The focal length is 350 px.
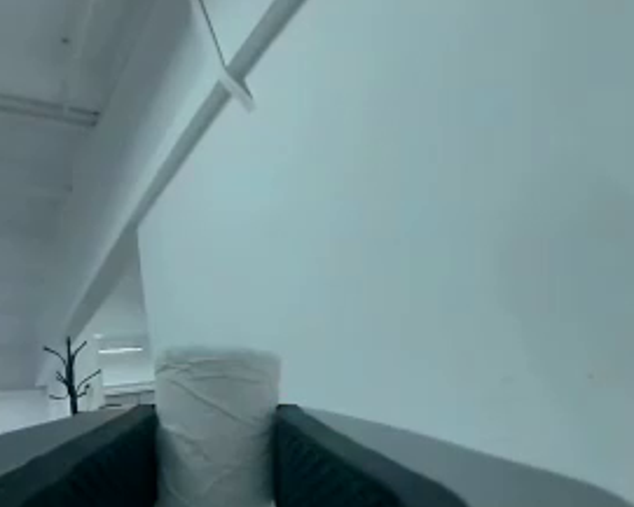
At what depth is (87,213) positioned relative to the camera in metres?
2.311

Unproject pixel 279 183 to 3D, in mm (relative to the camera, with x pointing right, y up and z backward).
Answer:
(-95, 187, -931)

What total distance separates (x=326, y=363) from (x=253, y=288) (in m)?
0.312

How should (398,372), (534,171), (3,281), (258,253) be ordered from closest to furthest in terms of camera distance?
1. (534,171)
2. (398,372)
3. (258,253)
4. (3,281)

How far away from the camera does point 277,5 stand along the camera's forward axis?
34.58 inches

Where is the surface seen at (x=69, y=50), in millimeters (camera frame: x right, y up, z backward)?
(-1592, 1399, -1762)

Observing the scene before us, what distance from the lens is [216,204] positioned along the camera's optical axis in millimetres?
1137

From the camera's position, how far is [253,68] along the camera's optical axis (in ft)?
3.353

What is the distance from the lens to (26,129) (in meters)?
2.232

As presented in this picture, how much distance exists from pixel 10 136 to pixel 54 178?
72.6cm

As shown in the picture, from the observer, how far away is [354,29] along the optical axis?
762mm

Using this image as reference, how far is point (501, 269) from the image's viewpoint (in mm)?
561

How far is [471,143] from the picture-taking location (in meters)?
0.597

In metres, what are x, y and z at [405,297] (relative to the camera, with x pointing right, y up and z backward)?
(0.167, -0.082, -0.676)

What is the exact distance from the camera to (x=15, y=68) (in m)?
1.648

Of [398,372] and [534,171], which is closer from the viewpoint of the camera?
[534,171]

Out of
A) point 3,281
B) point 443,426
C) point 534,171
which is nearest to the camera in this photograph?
point 534,171

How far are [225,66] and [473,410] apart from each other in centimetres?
110.9

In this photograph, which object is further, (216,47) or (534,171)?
(216,47)

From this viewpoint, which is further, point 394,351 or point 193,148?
point 193,148

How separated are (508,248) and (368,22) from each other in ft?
1.868

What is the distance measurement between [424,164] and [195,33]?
1123 millimetres

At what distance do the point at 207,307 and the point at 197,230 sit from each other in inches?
11.26
